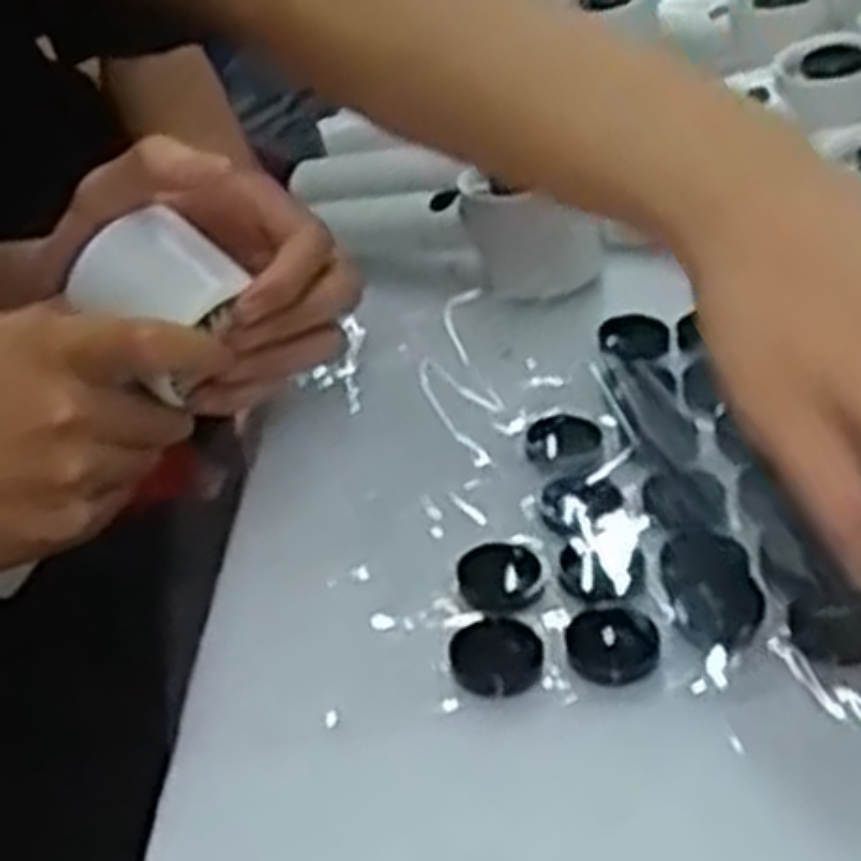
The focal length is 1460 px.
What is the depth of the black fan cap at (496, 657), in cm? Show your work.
Edges: (448, 657), (544, 657)
Real span: about 3.1 cm
Span in the image = 544 - 448 = 96 px
Depth = focal length * real span / span in the image = 1460 * 3.1 / 96 = 47.1 cm
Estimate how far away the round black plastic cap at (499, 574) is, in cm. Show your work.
Edges: (456, 579), (543, 579)
Real span: about 3.0 cm
Span in the image = 543 - 456 = 87 px
Depth = focal length * real span / span in the image = 1460 * 3.0 / 87 = 50.3 cm
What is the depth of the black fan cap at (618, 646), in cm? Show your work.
Edges: (565, 646), (660, 646)
Real span: about 3.1 cm
Span in the image = 660 - 565 = 95 px
Depth = focal length * real span / span in the image = 1460 * 3.1 / 95 = 47.6 cm
